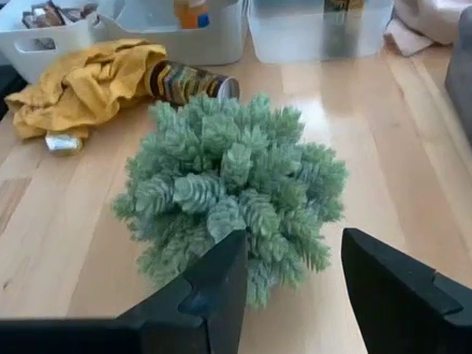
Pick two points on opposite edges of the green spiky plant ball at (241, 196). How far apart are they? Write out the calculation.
Real span: about 14.0 cm
Opposite edges: (126, 169), (337, 219)
Span in pixels = sqrt((337 - 126)^2 + (219 - 169)^2) = 217 px
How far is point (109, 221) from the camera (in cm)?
33.7
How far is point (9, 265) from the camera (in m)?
0.314
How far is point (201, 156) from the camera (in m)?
0.207
